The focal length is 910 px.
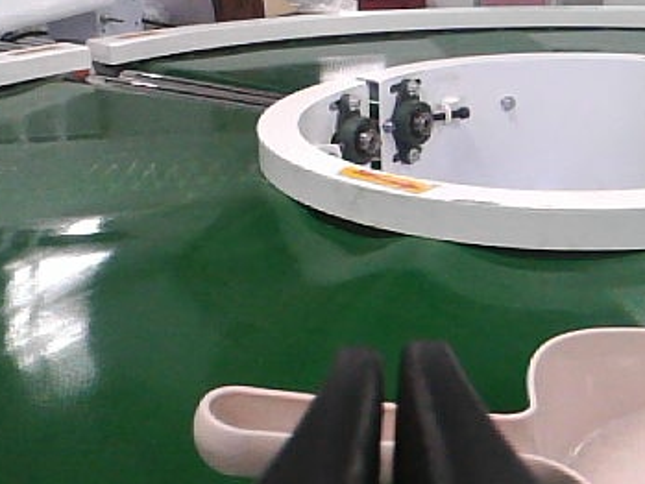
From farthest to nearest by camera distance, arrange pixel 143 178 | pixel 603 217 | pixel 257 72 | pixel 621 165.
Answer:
pixel 257 72 > pixel 621 165 > pixel 143 178 > pixel 603 217

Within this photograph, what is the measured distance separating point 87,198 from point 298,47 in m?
0.84

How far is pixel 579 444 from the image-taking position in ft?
1.40

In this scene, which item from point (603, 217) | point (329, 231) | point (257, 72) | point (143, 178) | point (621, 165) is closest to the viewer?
point (603, 217)

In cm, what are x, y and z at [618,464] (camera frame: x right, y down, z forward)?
(13.4, 10.1, 41.5)

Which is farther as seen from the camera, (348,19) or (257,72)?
(348,19)

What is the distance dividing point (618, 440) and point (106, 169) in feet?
1.99

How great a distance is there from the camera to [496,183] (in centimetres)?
116.7

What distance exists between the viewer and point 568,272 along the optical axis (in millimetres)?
610

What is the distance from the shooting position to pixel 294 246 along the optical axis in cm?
68.3

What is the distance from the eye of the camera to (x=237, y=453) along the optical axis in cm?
29.8

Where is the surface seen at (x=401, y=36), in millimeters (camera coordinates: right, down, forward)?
(147, -386, 1681)

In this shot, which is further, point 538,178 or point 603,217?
point 538,178

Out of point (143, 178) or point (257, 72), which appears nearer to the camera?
point (143, 178)

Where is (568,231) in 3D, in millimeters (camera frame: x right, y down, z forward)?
(171, -7, 626)

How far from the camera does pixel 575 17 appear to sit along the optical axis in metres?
1.66

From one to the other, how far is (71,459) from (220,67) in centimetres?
103.3

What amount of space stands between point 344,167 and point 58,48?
0.83 m

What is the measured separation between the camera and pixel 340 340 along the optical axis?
1.789 feet

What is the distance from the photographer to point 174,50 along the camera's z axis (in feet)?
4.98

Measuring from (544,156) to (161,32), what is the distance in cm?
71.0

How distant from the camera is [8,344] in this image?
567 millimetres
